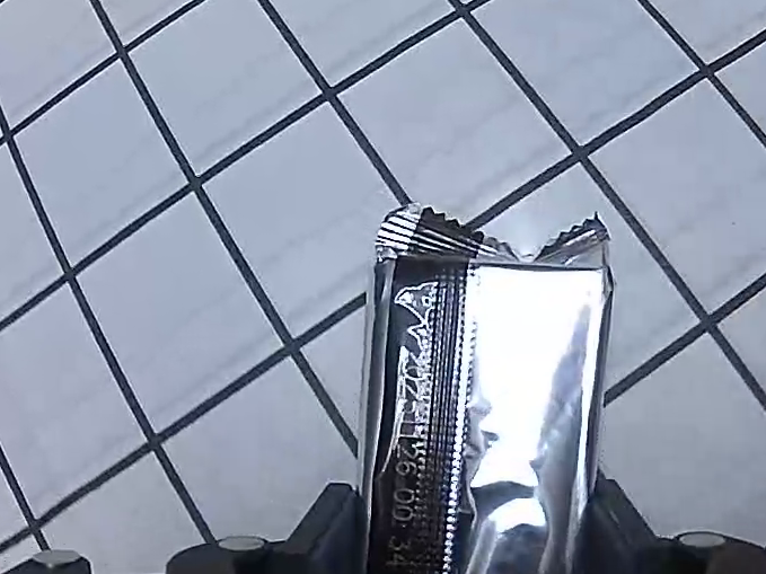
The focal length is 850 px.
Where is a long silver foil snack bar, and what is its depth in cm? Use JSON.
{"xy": [482, 342], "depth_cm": 13.6}
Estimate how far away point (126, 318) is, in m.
0.18
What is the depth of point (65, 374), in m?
0.18
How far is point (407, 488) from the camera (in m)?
0.13
